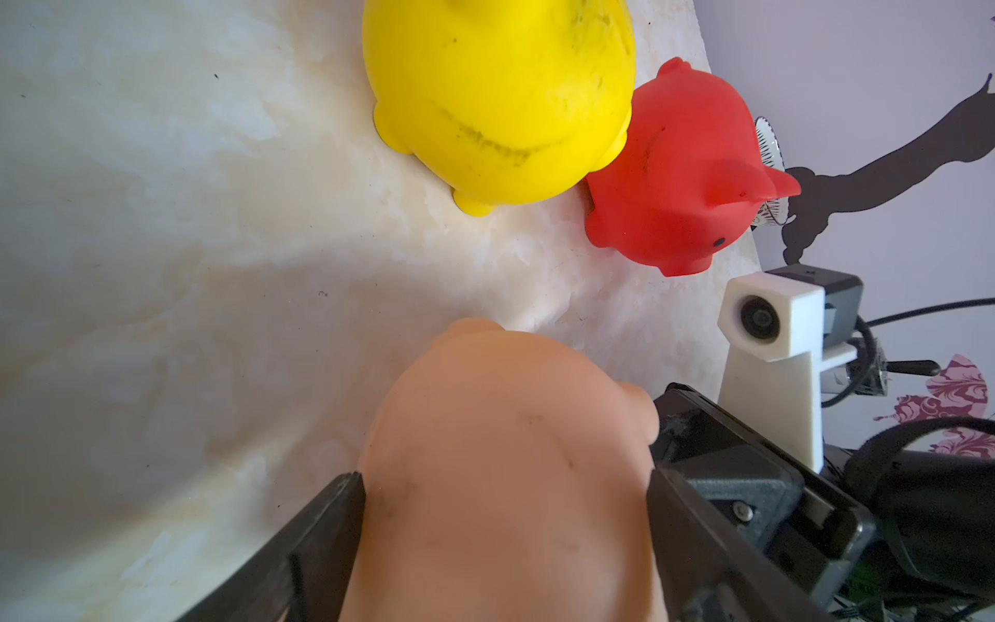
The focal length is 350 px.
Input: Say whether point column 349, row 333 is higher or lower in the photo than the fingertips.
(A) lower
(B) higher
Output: B
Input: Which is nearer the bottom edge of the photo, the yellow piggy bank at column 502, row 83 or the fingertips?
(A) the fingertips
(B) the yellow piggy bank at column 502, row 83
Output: A
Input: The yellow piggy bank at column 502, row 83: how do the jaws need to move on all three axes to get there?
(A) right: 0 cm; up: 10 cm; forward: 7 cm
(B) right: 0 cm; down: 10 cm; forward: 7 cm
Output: A
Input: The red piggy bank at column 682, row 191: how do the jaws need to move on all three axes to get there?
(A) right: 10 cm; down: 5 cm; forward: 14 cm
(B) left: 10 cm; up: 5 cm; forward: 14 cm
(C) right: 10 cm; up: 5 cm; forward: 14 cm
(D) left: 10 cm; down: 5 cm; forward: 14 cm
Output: C
